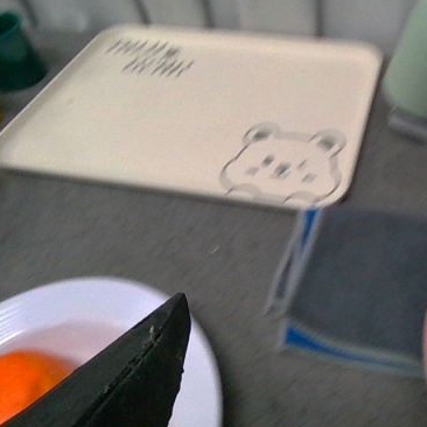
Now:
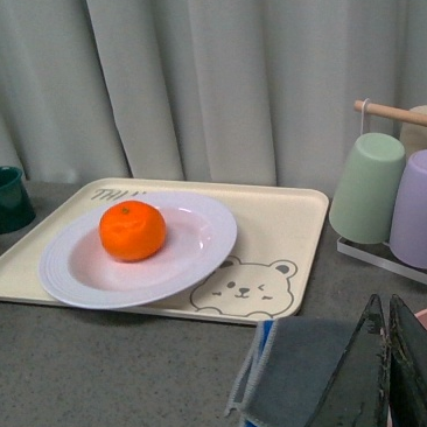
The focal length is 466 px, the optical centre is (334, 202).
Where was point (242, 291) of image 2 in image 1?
[278, 170]
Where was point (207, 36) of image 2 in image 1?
out of view
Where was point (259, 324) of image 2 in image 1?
[300, 213]
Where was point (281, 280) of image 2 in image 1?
[325, 158]
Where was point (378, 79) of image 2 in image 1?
out of view
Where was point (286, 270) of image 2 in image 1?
[330, 145]
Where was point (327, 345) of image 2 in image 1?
[378, 241]
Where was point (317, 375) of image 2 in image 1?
[368, 275]
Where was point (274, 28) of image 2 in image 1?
out of view
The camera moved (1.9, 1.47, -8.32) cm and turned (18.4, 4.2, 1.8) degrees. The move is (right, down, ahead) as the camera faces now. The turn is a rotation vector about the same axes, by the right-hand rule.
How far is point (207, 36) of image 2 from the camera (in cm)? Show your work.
Match in image 1: out of view, so can't triangulate
Depth ≈ 57.8 cm
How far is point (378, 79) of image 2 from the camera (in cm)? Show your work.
Match in image 1: out of view, so can't triangulate
Depth ≈ 61.0 cm
